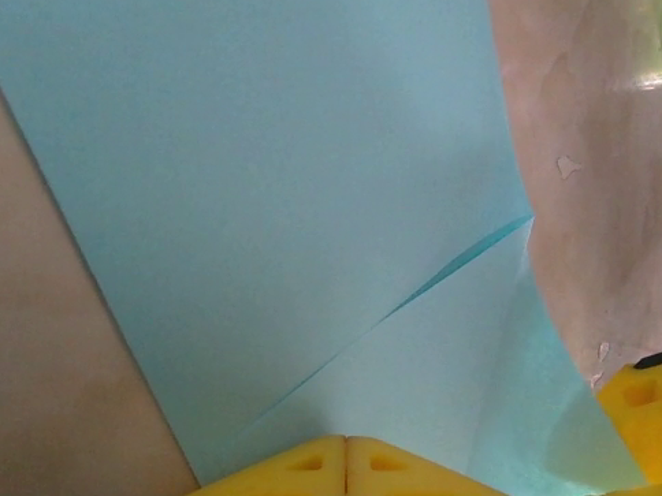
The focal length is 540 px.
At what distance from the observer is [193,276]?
7.5cm

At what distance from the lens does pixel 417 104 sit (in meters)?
0.105

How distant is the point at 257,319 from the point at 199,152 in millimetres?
26

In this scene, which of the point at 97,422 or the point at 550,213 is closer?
the point at 97,422

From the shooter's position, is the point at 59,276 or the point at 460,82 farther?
the point at 460,82

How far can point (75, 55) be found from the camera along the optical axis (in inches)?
2.46

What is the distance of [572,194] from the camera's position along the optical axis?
157 millimetres

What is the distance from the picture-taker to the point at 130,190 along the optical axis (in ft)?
0.223

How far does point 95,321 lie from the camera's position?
0.216 feet

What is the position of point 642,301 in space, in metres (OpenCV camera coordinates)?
(0.123, 0.021, 0.208)

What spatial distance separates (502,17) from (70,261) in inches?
4.21

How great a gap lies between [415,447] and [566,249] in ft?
0.263

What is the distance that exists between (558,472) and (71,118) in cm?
14.4

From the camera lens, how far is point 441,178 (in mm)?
112

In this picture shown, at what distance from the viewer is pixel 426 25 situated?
0.105 meters

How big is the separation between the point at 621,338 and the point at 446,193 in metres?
0.125

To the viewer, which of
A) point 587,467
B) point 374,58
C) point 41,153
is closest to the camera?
point 41,153

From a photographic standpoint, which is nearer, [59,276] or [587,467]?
[59,276]

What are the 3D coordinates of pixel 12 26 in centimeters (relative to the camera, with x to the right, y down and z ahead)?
(-3.4, -2.4, 5.8)

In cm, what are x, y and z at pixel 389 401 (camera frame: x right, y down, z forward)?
(1.2, 3.0, 10.5)

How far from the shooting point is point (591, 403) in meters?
0.142

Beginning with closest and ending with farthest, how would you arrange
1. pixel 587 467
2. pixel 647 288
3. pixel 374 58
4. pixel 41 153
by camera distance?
pixel 41 153 < pixel 374 58 < pixel 587 467 < pixel 647 288

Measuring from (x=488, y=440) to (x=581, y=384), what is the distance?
0.036 metres
